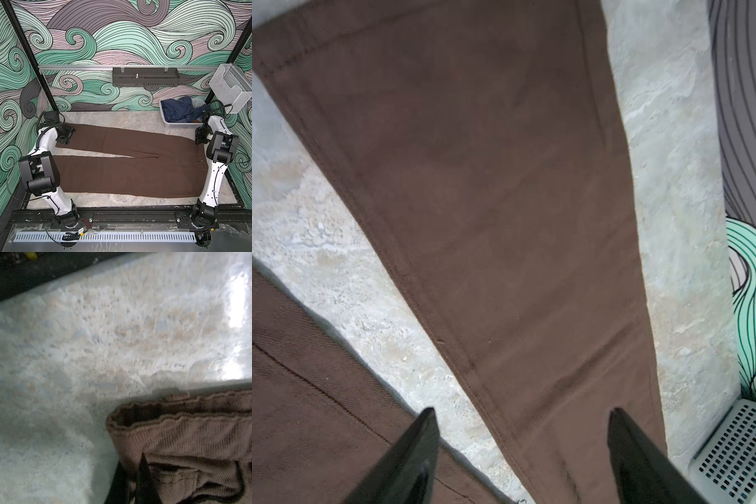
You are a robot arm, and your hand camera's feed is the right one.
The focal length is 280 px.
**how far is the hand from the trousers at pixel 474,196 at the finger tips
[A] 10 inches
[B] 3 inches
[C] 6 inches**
C

